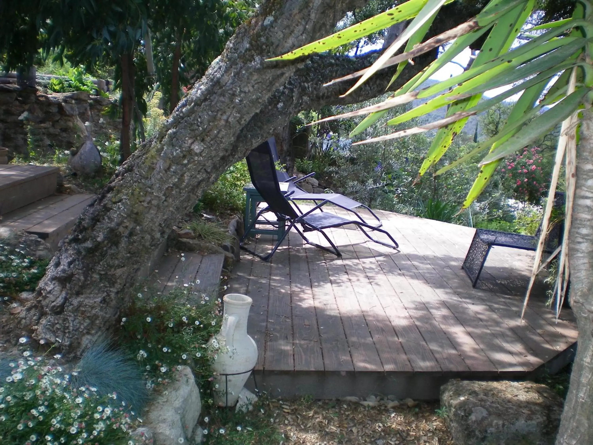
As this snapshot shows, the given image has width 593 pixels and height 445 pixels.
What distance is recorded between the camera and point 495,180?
9766 millimetres

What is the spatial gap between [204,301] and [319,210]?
137 inches

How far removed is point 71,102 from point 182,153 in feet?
21.8

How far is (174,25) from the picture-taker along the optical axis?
4328mm

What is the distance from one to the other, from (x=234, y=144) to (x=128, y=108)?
3.13 metres

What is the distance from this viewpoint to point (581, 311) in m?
1.58

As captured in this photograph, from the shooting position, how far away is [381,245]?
5.36 metres

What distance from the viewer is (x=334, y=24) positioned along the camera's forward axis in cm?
206

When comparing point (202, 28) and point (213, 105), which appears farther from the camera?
point (202, 28)

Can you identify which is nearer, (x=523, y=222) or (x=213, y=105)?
(x=213, y=105)

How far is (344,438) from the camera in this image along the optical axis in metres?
2.40

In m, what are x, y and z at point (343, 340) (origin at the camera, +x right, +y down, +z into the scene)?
(0.28, 0.71, 3.05)

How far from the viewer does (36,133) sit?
23.3 ft

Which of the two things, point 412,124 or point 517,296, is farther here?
point 412,124

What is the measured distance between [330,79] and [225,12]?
3000 mm

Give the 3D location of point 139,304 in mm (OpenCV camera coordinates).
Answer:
(-745, 386, 2395)

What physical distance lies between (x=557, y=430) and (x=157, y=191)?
6.47ft

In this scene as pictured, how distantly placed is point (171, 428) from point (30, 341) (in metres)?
0.73

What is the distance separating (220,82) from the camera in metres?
1.98

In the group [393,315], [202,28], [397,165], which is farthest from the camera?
[397,165]

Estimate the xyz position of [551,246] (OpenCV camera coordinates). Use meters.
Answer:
(2.07, 0.19, 4.10)

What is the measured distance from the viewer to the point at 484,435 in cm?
222

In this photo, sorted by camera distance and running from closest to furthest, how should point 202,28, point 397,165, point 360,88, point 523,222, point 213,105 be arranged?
1. point 213,105
2. point 360,88
3. point 202,28
4. point 523,222
5. point 397,165
